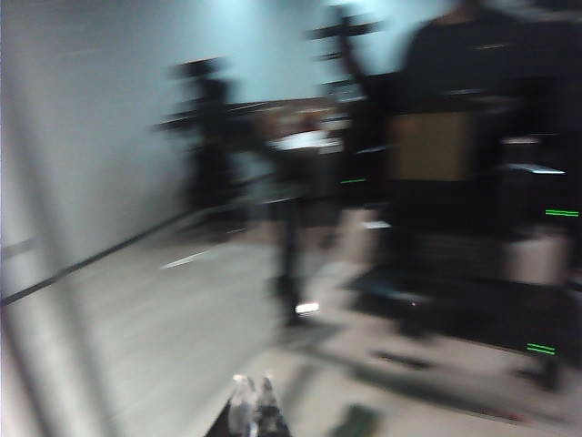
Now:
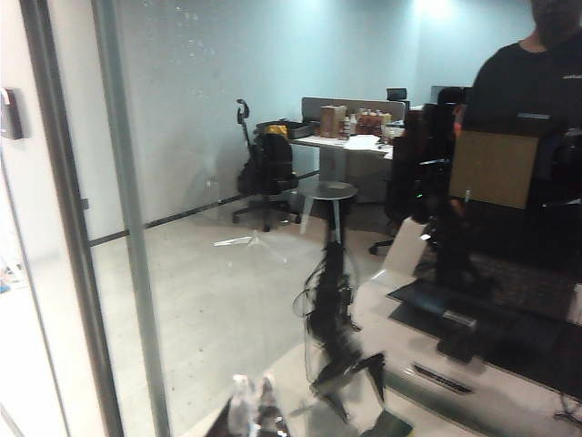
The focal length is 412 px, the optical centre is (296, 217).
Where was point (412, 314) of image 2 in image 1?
[369, 302]
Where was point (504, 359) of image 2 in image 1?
[460, 329]
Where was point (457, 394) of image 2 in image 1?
[421, 372]
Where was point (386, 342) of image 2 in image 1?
[348, 334]
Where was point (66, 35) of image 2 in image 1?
out of view
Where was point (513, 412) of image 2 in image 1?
[475, 379]
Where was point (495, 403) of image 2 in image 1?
[457, 374]
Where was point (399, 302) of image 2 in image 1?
[356, 292]
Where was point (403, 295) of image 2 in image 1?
[360, 284]
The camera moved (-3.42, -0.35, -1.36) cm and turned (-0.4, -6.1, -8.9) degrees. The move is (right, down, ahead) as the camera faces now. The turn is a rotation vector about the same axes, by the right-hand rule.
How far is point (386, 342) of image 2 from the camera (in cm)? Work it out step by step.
In image 1: (348, 334)
Lens distortion: small
With the camera's turn undone = (348, 334) rotated by (0.4, 6.1, 8.9) degrees = (374, 343)
Shift in x = 374 − 386 = -12 px
Pixels from centre = 374 − 296 = 78 px
Depth = (focal length × move right − pixels from centre × move ahead) / shift = (412 × (-3.42) − 78 × (-1.36)) / (-12) = (-1409.04 − (-106.08)) / (-12) = -1302.96 / (-12) = 108.6 cm
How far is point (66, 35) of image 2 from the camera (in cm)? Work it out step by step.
In image 1: out of view, so can't triangulate
Depth ≈ 57.9 cm
